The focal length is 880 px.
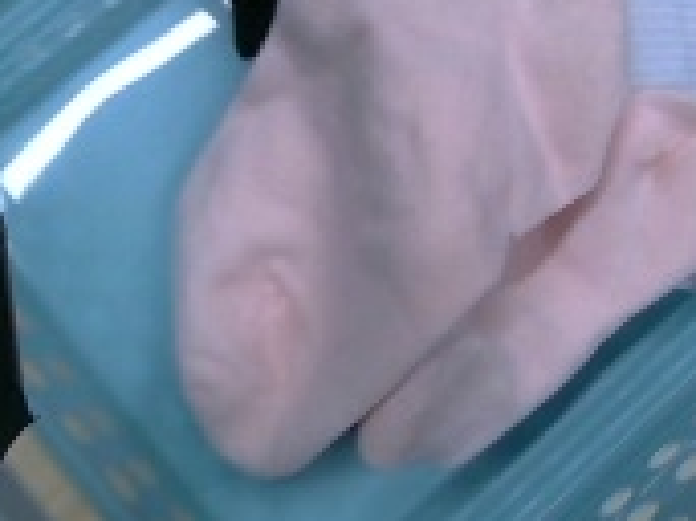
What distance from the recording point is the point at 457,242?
0.594ft

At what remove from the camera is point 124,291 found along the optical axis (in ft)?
0.741

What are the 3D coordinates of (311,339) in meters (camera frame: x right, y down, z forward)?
(-0.008, 0.018, 0.204)

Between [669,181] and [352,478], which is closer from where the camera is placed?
[669,181]

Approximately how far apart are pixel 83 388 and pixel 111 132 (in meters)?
0.066

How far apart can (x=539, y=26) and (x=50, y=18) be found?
129 mm

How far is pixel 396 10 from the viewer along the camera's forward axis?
0.179 metres

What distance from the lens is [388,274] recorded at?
0.192 meters

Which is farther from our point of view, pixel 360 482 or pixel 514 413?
pixel 360 482

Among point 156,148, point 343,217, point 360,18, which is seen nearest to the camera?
point 360,18

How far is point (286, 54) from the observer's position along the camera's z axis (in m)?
0.194

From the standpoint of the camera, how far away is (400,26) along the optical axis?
7.04 inches

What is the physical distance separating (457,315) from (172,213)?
8.6 centimetres

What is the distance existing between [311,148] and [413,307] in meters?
0.044

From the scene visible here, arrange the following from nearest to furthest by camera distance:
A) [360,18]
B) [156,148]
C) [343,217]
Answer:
[360,18] → [343,217] → [156,148]

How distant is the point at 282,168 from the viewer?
8.05 inches

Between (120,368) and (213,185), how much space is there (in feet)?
0.177

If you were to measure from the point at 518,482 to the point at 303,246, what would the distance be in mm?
79

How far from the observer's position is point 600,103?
0.189m

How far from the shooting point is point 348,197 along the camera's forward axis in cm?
20.0

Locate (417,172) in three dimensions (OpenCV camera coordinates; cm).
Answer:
(1.5, -1.8, 18.3)

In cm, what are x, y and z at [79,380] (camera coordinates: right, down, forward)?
(-6.4, 2.8, 21.2)

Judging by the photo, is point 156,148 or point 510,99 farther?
point 156,148
